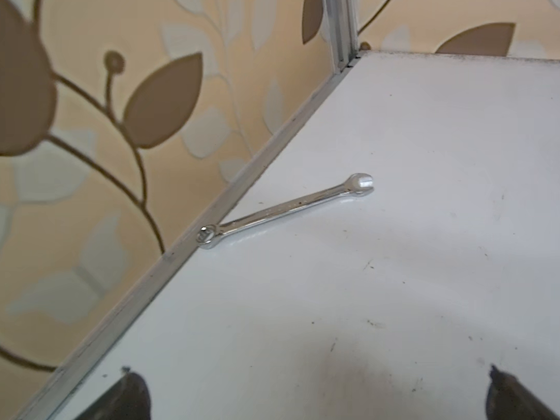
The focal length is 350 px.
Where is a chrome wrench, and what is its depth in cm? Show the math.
Pixel: (284, 211)
Opposite edges: (196, 237), (373, 180)
Apparent span = √((373 - 196)² + (237 - 180)²) = 186 px
True span ≈ 16.9 cm
Distance from the camera = focal length × true span / apparent span = 350 × 16.9 / 186 = 31.8 cm
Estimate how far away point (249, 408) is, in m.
0.211
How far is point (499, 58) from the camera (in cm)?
45.7
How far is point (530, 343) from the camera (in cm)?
20.7
